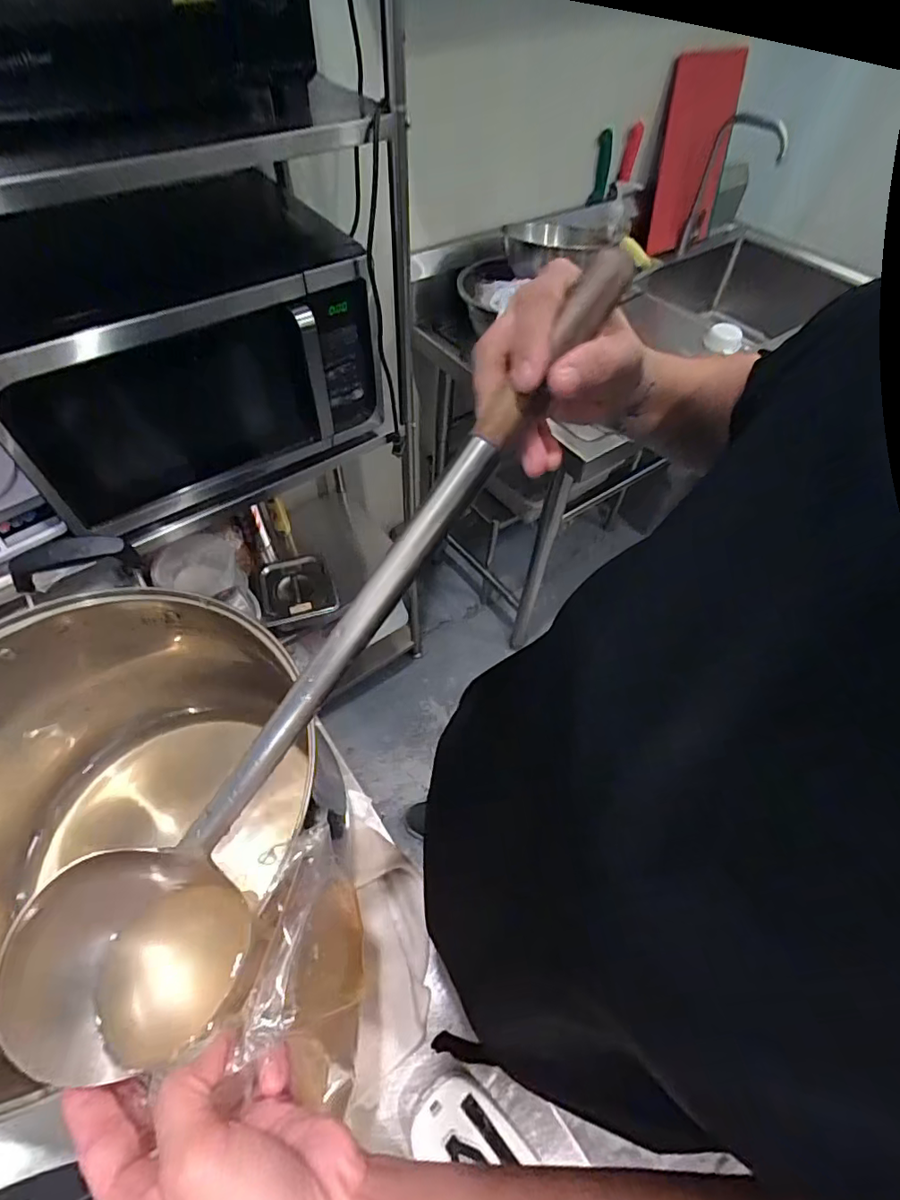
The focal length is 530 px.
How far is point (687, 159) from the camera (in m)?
1.26
